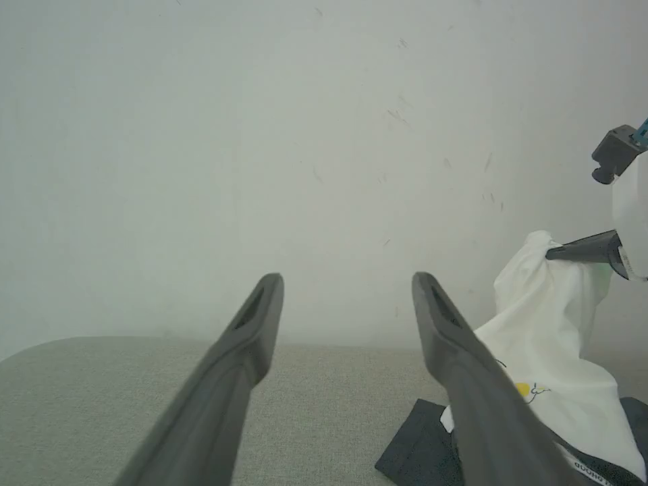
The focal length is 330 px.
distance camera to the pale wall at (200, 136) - 506 millimetres
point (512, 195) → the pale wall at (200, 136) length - 490 millimetres
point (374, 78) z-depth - 459 millimetres
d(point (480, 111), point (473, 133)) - 33 millimetres
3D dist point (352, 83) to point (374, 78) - 31 millimetres
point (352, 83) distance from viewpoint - 464 millimetres
